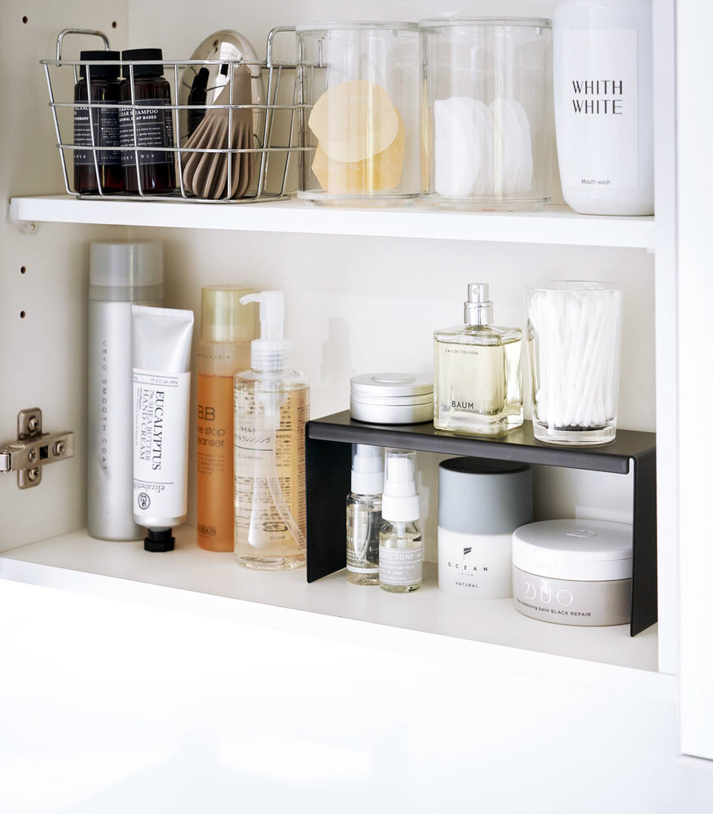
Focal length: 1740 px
Input: What's the straight distance from the amber glass bottle seen at (218, 408) over to the silver aerosol can seen at (116, 379)?
a) 0.126 m
b) 0.075 m
c) 0.045 m
Output: b
Input: Compute the norm of the vector from the chrome wire basket seen at (131, 151) to the cleansing oil bottle seen at (271, 448).
a) 0.079 m
b) 0.129 m
c) 0.339 m
d) 0.209 m
Output: d
Input: Distance of the amber glass bottle seen at (218, 408) from the lens?
a) 0.627 m
b) 1.155 m
Output: b
